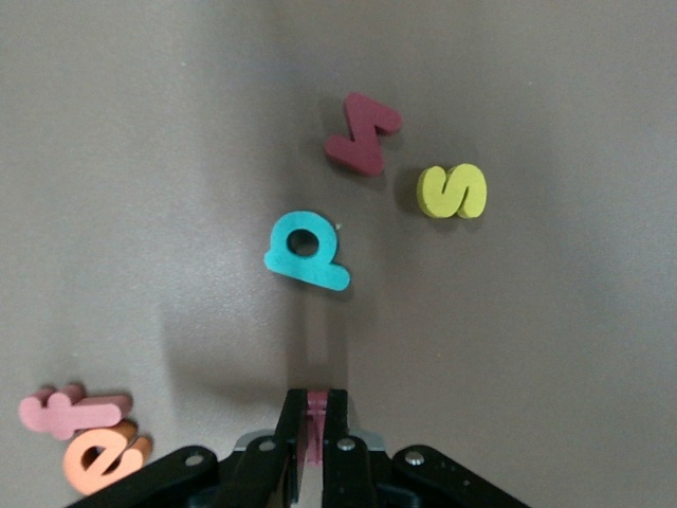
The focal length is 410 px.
the spot at pixel x=499, y=78 z distance from camera: 158 mm
3D dist the spot at pixel x=456, y=247 to the spot at pixel x=21, y=246: 160 mm
the spot at pixel x=491, y=422 distance from lens: 165 mm
